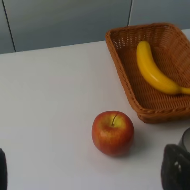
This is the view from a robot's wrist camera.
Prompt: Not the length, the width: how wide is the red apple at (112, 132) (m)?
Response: about 0.074 meters

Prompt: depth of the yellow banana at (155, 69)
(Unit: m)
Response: about 0.549 meters

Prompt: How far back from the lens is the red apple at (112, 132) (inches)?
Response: about 16.5 inches

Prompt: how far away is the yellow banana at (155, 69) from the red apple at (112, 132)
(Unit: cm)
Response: about 21.4 centimeters

